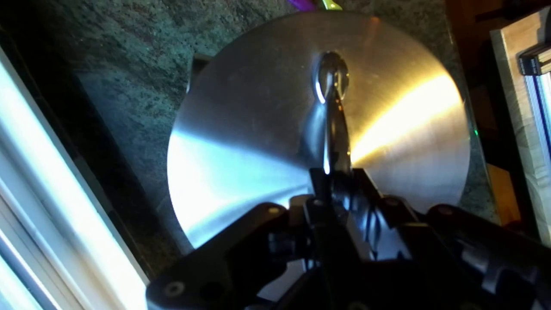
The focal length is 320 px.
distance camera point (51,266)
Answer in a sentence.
The camera is 16.2 in from point (51,266).

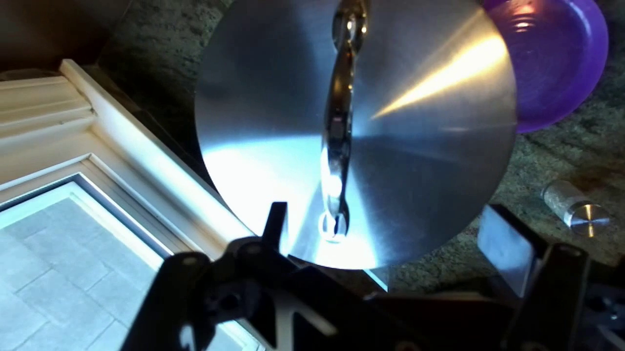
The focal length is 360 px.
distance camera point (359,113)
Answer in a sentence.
The camera is 7.8 in from point (359,113).

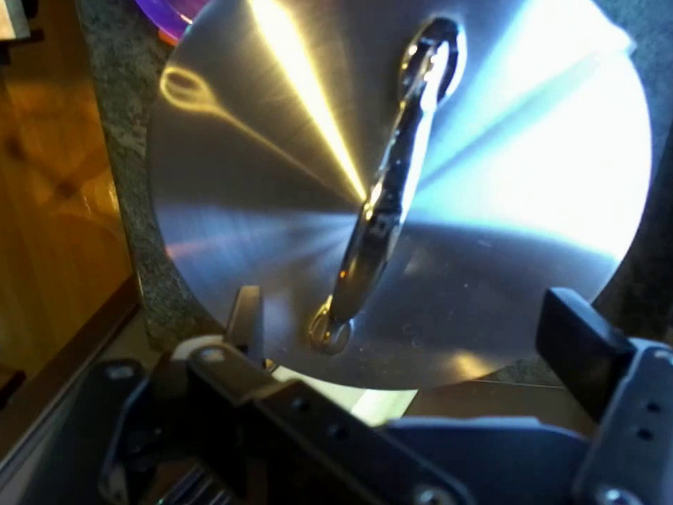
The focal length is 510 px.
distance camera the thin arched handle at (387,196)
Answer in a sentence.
The camera is 6.8 in from the thin arched handle at (387,196).

